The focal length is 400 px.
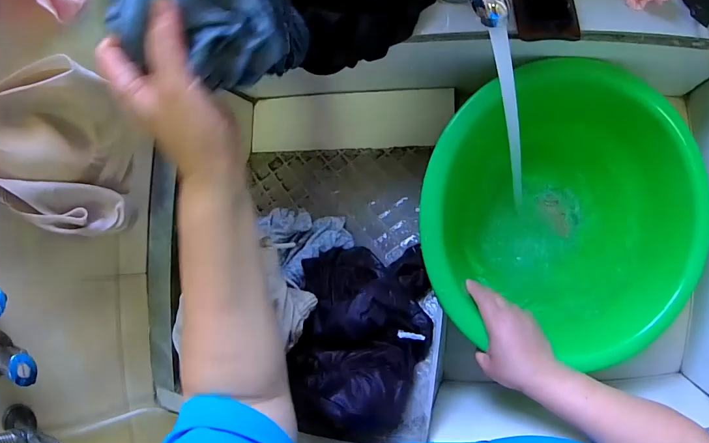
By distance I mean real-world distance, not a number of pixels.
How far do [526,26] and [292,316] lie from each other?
37.6 centimetres

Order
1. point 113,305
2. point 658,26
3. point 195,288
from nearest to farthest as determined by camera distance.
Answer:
point 195,288, point 658,26, point 113,305

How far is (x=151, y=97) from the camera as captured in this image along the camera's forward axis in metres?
0.21

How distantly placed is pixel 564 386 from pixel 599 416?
5.3 cm

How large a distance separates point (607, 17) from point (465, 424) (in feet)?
1.60

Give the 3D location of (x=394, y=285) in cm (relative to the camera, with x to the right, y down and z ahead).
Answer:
(4.1, 6.8, 42.0)

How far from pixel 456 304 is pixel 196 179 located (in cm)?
32.4

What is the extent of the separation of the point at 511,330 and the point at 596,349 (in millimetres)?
201

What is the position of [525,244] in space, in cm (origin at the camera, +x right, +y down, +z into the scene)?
(24.0, 3.7, 53.0)

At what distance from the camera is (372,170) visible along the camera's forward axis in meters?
0.58

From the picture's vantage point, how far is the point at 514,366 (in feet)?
1.27

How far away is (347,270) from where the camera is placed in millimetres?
455

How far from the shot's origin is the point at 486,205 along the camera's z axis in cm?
54.0

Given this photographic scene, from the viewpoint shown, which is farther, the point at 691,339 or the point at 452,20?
the point at 691,339

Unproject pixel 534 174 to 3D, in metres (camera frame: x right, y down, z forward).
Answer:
(0.250, -0.061, 0.517)

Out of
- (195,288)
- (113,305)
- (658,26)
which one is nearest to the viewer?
(195,288)

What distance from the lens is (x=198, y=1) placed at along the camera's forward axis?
0.19 meters

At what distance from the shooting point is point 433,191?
447 millimetres

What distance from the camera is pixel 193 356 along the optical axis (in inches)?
10.82

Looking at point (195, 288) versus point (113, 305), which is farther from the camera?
point (113, 305)

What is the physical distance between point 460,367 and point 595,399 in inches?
10.63

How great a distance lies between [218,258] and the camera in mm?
258

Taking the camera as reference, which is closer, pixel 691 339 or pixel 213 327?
pixel 213 327
